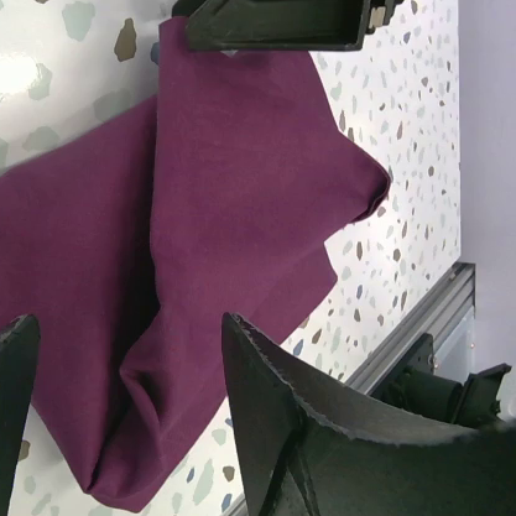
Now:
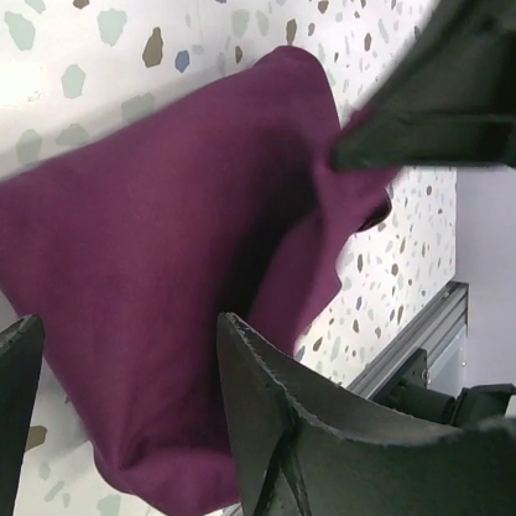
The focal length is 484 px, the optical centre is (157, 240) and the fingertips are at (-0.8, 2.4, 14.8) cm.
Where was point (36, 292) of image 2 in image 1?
[0, 311]
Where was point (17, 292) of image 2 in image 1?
out of view
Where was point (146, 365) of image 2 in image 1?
[121, 380]
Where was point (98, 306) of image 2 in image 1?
[65, 322]
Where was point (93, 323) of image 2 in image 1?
[61, 340]
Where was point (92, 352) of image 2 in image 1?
[61, 370]
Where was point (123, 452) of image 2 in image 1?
[98, 467]
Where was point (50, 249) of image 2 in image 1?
[12, 265]
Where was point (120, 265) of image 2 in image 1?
[88, 277]
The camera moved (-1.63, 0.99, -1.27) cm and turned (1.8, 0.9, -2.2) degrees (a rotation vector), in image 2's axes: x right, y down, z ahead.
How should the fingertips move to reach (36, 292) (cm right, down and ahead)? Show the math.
In image 1: (0, 311)
Lens distortion: small
With the camera's turn undone = (0, 311) rotated by (-1.8, -0.9, 2.2) degrees = (-12, 321)
Parallax in x = -12 - 36 = -48 px
Pixels from centre = -12 - 157 = -169 px
Depth = (focal length * move right - pixels from centre * move ahead) / parallax = (484 * (-1.63) - (-169) * (-1.27)) / (-48) = (-788.92 - 214.63) / (-48) = -1003.55 / (-48) = 20.9 cm
Right of the camera = (x - centre x) * depth / focal length = (36 - 157) * 20.9 / 484 = -5.2 cm
Down from the camera = (y - centre y) * depth / focal length = (292 - 240) * 20.9 / 484 = 2.2 cm
From the fingertips = (right, down, depth) - fingertips = (-5.2, 2.2, 20.9) - (-0.8, 2.4, 14.8) = (-4.4, -0.2, 6.1) cm
Would the fingertips close on that exact spot? no
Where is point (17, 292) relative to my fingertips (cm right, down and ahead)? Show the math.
In image 1: out of view, so can't triangulate
Estimated depth ≈ 20.1 cm
Right of the camera = (x - centre x) * depth / focal length = (17 - 157) * 20.1 / 484 = -5.8 cm
Down from the camera = (y - centre y) * depth / focal length = (292 - 240) * 20.1 / 484 = 2.2 cm
From the fingertips = (right, down, depth) - fingertips = (-5.8, 2.2, 20.1) - (-0.8, 2.4, 14.8) = (-5.0, -0.2, 5.3) cm
Would the fingertips close on that exact spot? no
